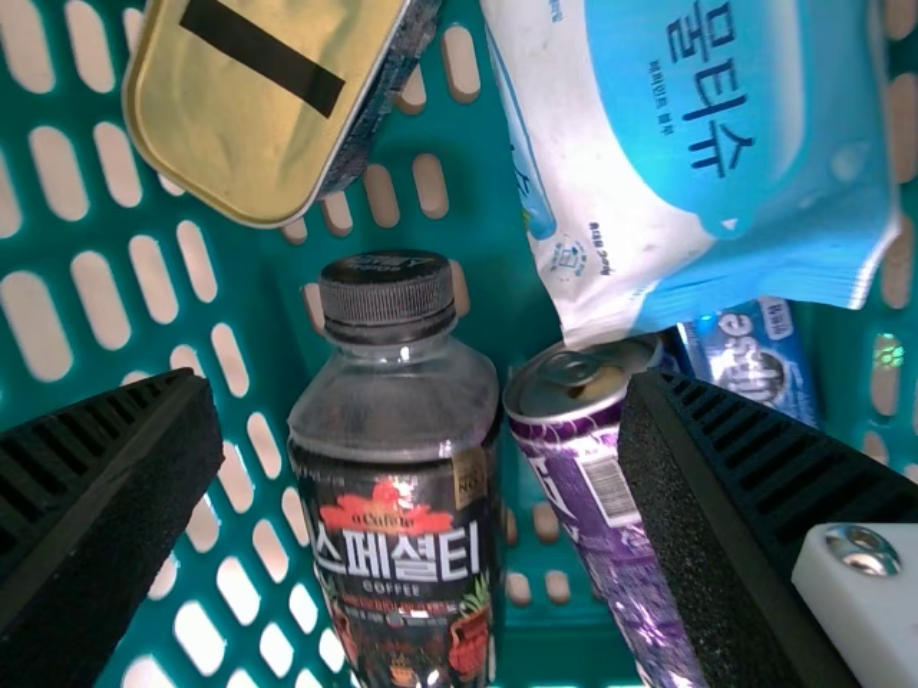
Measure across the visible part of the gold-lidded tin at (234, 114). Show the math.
Real size ~ 6.8 cm
Opposite edges: (125, 114), (385, 114)
Size in pixels = 385 - 125 = 260 px
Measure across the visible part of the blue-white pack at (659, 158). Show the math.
Real size ~ 8.7 cm
Opposite edges: (517, 174), (885, 135)
Size in pixels = sqrt((885 - 517)**2 + (174 - 135)**2) = 370 px
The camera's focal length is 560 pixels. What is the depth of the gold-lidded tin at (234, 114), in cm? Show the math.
Depth = focal length * real size / size in pixels = 560 * 6.8 / 260 = 14.6 cm
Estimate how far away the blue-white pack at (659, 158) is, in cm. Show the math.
Depth = focal length * real size / size in pixels = 560 * 8.7 / 370 = 13.2 cm
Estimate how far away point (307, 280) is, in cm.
21.2
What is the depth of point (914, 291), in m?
0.14
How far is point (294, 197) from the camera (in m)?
0.15
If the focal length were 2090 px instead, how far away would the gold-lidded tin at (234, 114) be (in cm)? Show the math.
Depth = focal length * real size / size in pixels = 2090 * 6.8 / 260 = 54.7 cm
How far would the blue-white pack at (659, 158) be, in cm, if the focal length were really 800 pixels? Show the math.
Depth = focal length * real size / size in pixels = 800 * 8.7 / 370 = 18.8 cm
